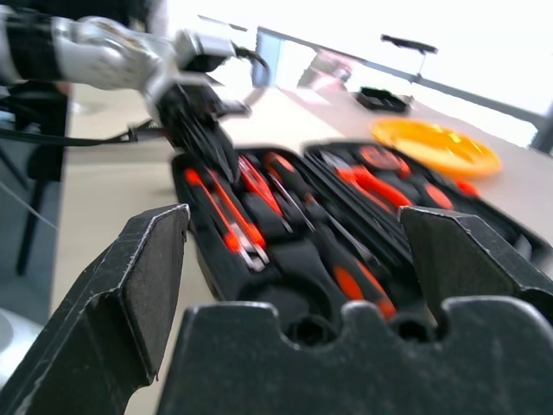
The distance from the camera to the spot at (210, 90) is 0.321 m.
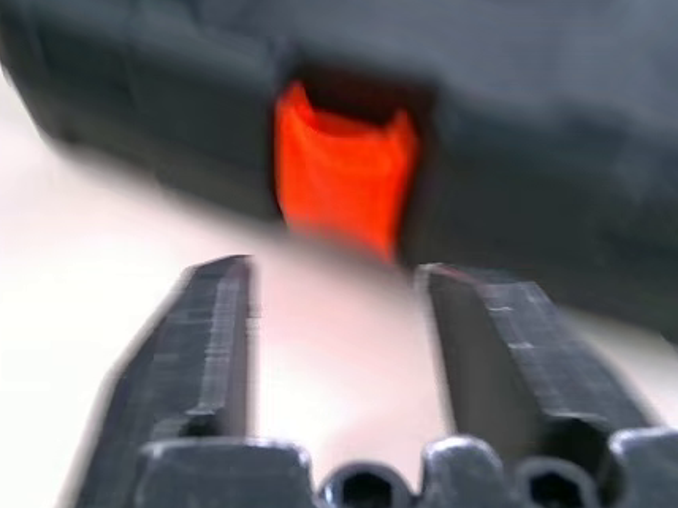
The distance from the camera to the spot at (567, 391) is 0.068 m.
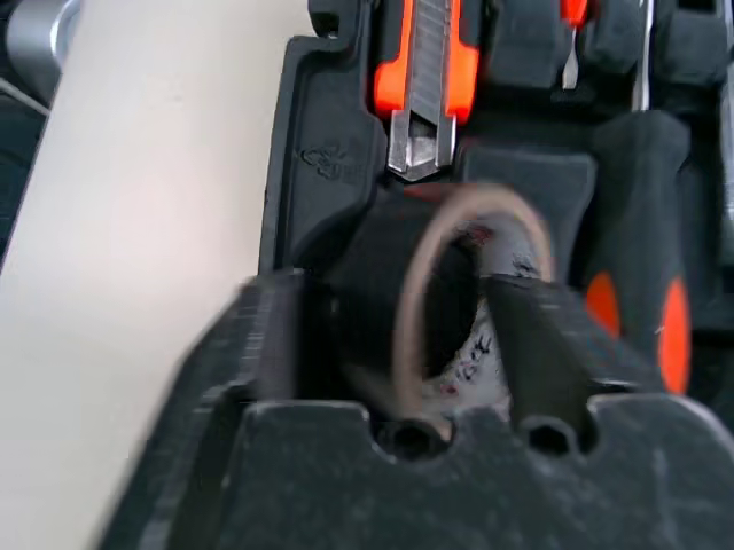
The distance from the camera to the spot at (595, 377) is 0.067 m.
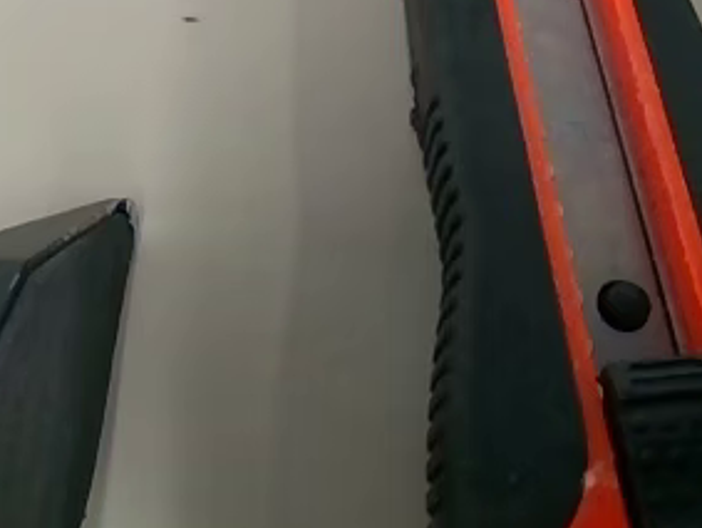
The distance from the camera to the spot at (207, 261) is 0.103 m.
